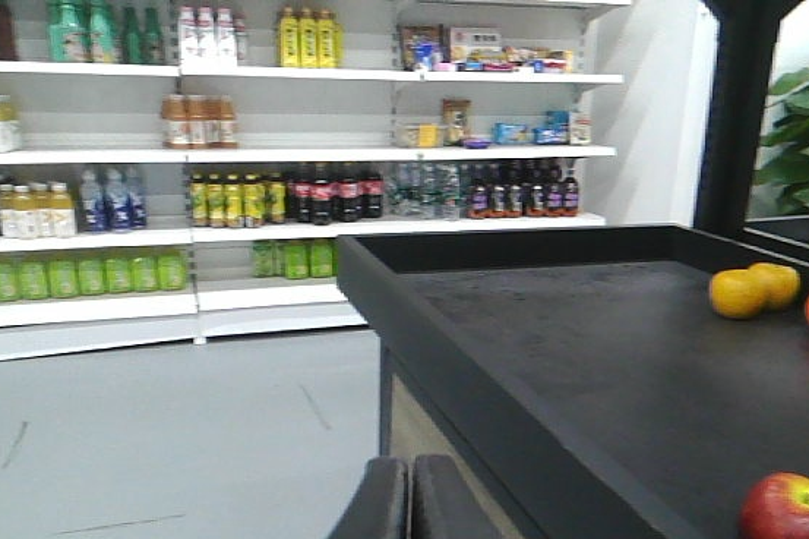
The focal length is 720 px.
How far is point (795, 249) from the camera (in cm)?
133.2
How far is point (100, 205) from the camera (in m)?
2.670
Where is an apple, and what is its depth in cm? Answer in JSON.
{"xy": [796, 520], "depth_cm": 49.5}
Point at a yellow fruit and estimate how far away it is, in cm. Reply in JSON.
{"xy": [738, 292], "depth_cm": 110.9}
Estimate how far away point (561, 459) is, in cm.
59.4
